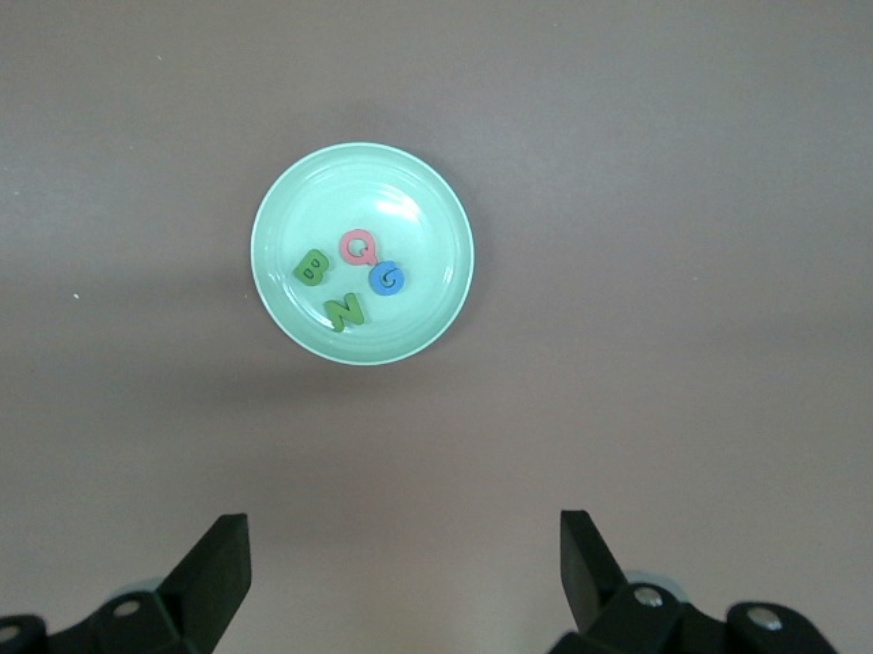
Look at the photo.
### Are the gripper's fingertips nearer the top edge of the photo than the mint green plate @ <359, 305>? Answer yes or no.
no

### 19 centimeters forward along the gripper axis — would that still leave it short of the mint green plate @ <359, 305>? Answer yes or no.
yes

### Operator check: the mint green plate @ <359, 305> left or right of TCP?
left

